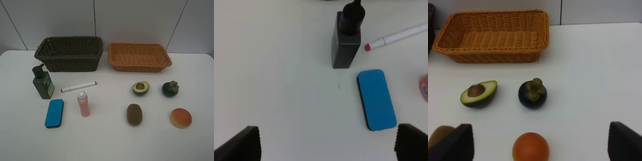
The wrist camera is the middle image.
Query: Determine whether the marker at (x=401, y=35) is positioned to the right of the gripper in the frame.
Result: Yes.
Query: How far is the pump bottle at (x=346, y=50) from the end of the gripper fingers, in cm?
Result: approx 22.0 centimeters
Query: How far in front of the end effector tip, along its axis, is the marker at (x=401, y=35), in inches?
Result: 13.8 inches along the approach axis.
